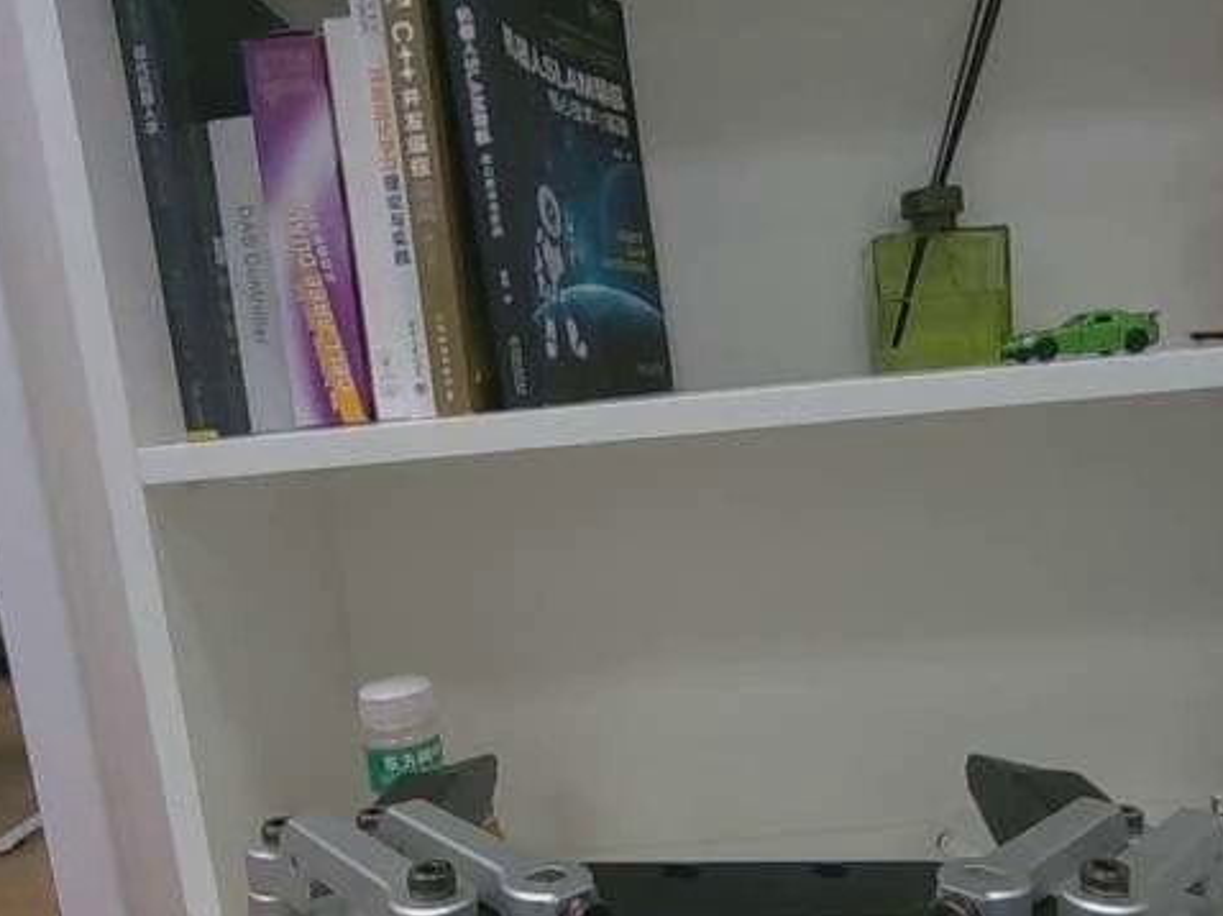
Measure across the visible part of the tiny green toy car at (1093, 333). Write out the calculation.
Actual size ≈ 7.3 cm
Opposite edges: (1010, 341), (1160, 328)
Size in the image = sqrt((1160 - 1010)^2 + (341 - 328)^2) = 151 px
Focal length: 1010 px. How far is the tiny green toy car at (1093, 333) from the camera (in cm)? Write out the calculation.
Depth = focal length * actual size / size in the image = 1010 * 7.3 / 151 = 48.8 cm
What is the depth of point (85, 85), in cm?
47.0
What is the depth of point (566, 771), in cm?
76.0
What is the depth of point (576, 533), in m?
0.73
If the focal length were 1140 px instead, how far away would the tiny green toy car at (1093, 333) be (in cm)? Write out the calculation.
Depth = focal length * actual size / size in the image = 1140 * 7.3 / 151 = 55.1 cm
